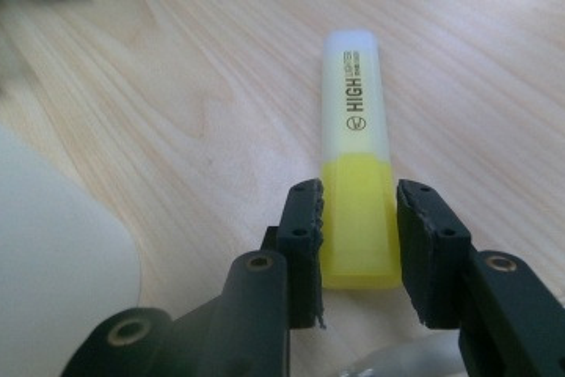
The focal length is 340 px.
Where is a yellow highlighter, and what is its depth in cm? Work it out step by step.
Pixel: (357, 157)
Endpoints: (322, 162), (389, 158)
Size in the image = √((389 − 322)² + (162 − 158)²) = 67 px
Physical size ≈ 2.2 cm
Depth = focal length × physical size ÷ size in the image = 340 × 2.2 ÷ 67 = 11.2 cm
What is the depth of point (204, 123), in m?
0.15
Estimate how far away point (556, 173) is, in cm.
13.4
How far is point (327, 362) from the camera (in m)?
0.10
